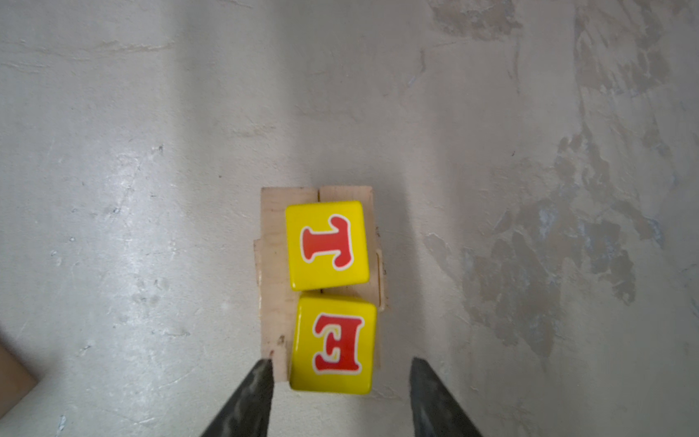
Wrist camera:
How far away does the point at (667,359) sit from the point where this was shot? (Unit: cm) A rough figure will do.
about 22 centimeters
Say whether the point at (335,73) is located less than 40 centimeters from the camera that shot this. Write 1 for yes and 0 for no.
1
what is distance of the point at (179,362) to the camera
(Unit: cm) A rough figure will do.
about 15 centimeters
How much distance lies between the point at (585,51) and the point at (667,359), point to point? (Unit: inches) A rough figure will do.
about 9 inches
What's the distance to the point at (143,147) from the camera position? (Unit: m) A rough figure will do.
about 0.17 meters
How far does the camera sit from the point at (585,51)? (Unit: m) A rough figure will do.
about 0.24 meters
